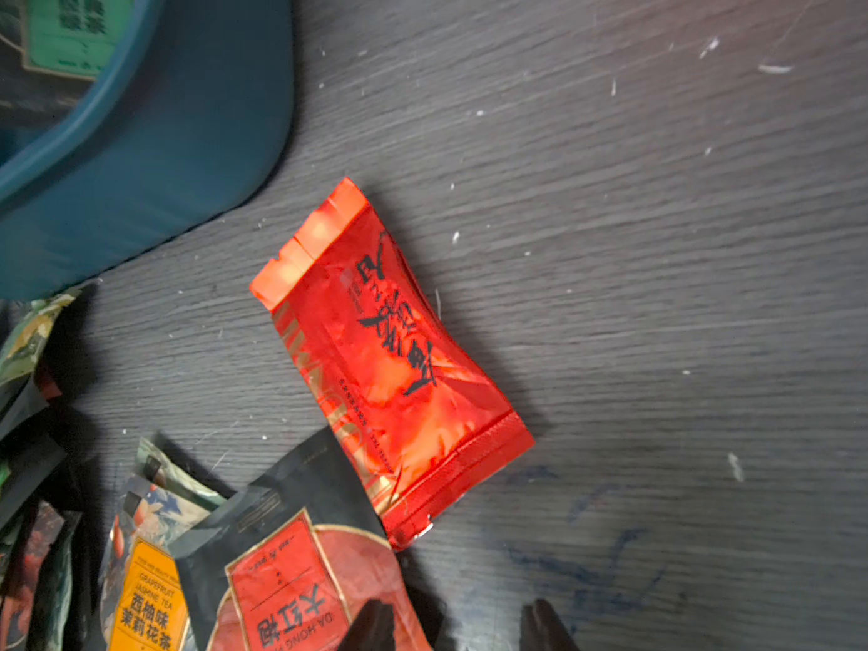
To point straight at the shiny red sachet at (391,364), the robot's hand shifts in its camera picture up.
To be level with the red-labelled sachet at (287,598), the gripper must still advance 26 millimetres.
The sideways correction needed to align the end effector with the red-labelled sachet at (287,598) is 57 millimetres left.
With the gripper as reference, the shiny red sachet at (391,364) sits to the left.
The fingertips would draw level with the shiny red sachet at (391,364) after a forward move of 52 millimetres.
